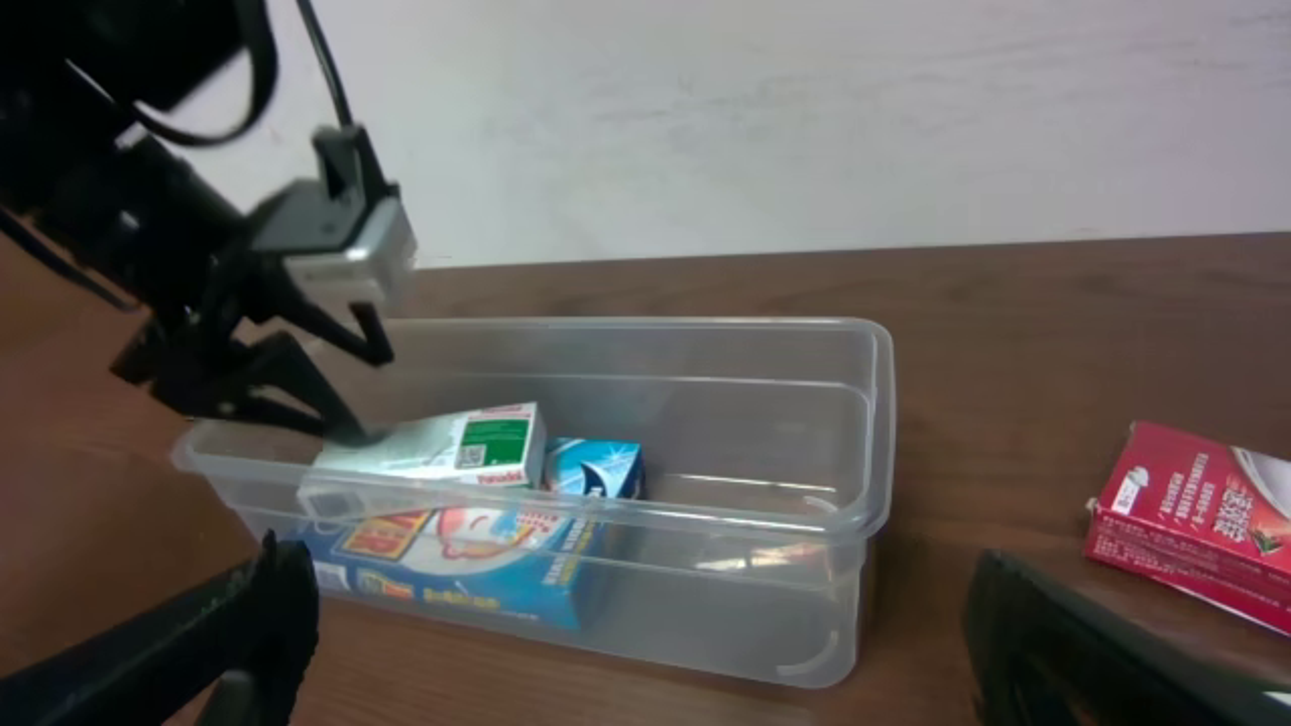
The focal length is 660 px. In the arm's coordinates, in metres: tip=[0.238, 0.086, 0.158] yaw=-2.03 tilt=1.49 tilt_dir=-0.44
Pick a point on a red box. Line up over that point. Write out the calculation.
Red box: at (1191, 527)
Going straight down, the gripper lands: below the picture
Offset right in the picture: about 0.182 m
Offset up in the picture: about 0.120 m
Picture right, in the arm's axes = (cos(yaw), sin(yaw)) = (cos(-2.03), sin(-2.03)) = (-0.443, -0.896)
Picture up, in the arm's axes = (-sin(yaw), cos(yaw)) = (0.896, -0.443)
Move = offset right * picture right + offset up * picture up = 0.182 * (-0.443, -0.896) + 0.120 * (0.896, -0.443) = (0.027, -0.216) m
Target = tip + move = (0.238, 0.086) + (0.027, -0.216) = (0.265, -0.130) m
Length of the move = sqrt(0.027^2 + (-0.216)^2) = 0.218 m
Lined up already (within 0.02 m)? 0.218 >= 0.02, so no
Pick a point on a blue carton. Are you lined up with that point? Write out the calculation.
Blue carton: at (477, 557)
Going straight down, the gripper lands: below the picture
Offset right in the picture: about -0.100 m
Offset up in the picture: about 0.140 m
Picture right, in the arm's axes = (cos(yaw), sin(yaw)) = (cos(-2.03), sin(-2.03)) = (-0.443, -0.896)
Picture up, in the arm's axes = (-sin(yaw), cos(yaw)) = (0.896, -0.443)
Move = offset right * picture right + offset up * picture up = -0.100 * (-0.443, -0.896) + 0.140 * (0.896, -0.443) = (0.170, 0.028) m
Target = tip + move = (0.238, 0.086) + (0.170, 0.028) = (0.408, 0.114) m
Length of the move = sqrt(0.170^2 + 0.028^2) = 0.172 m
Lined up (within 0.02 m)? 0.172 >= 0.02, so no
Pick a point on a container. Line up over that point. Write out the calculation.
Container: at (751, 400)
Going straight down, the gripper lands: below the picture
Offset right in the picture: about 0.032 m
Offset up in the picture: about 0.215 m
Picture right, in the arm's axes = (cos(yaw), sin(yaw)) = (cos(-2.03), sin(-2.03)) = (-0.443, -0.896)
Picture up, in the arm's axes = (-sin(yaw), cos(yaw)) = (0.896, -0.443)
Move = offset right * picture right + offset up * picture up = 0.032 * (-0.443, -0.896) + 0.215 * (0.896, -0.443) = (0.178, -0.124) m
Target = tip + move = (0.238, 0.086) + (0.178, -0.124) = (0.416, -0.038) m
Length of the move = sqrt(0.178^2 + (-0.124)^2) = 0.217 m
Lined up already (within 0.02 m)? 0.217 >= 0.02, so no
